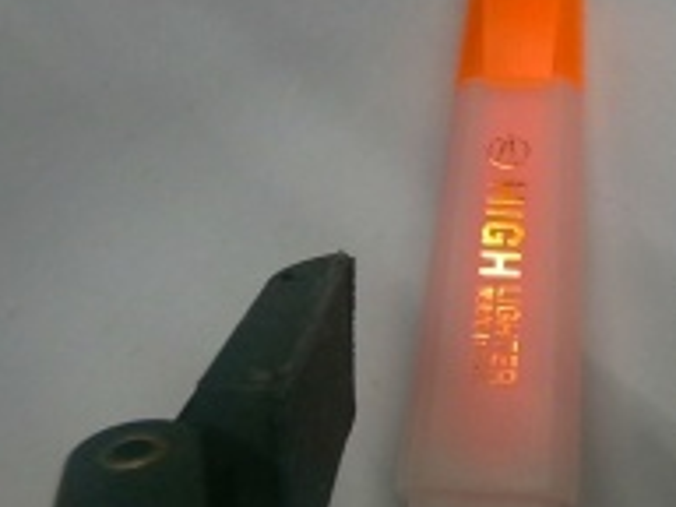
Prompt: Checking: how far is the orange highlighter near (512, 251) from my camera right now?
Response: Approx. 11.3 centimeters.

Prompt: does the camera sit more than 7 centimeters from point (579, 241)
Response: Yes.

Prompt: Estimate the camera's range to point (410, 350).
Response: Approx. 12.4 centimeters.

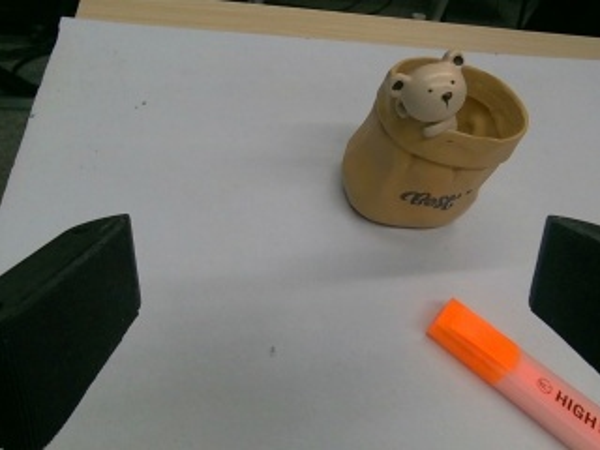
Prompt: Checking: how far is the little bear near (430, 92) from my camera right now?
Response: Approx. 17.7 centimeters.

Prompt: does the camera sit more than 36 centimeters from point (182, 160)
Response: No.

Prompt: Estimate the camera's range to point (375, 259).
Response: Approx. 23.5 centimeters.

